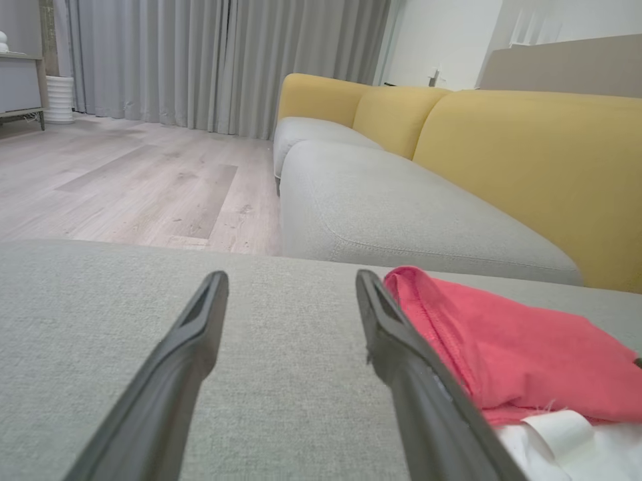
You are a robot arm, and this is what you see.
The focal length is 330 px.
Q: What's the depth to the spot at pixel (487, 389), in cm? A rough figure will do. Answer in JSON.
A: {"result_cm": 19}
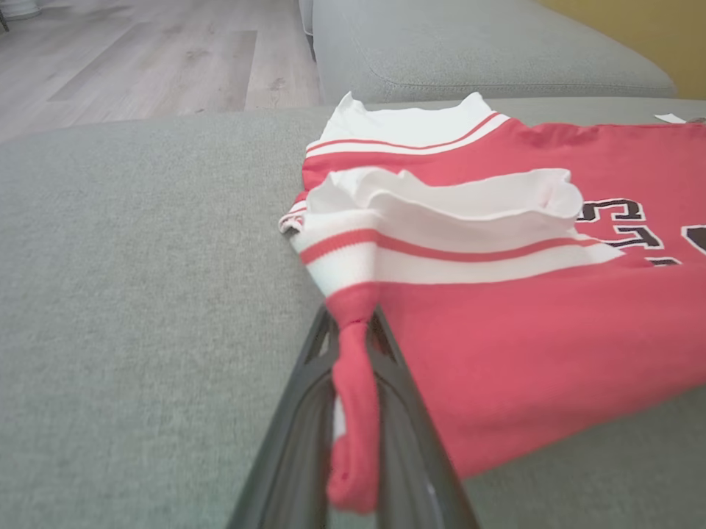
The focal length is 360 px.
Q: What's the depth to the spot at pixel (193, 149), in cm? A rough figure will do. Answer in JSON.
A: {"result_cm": 28}
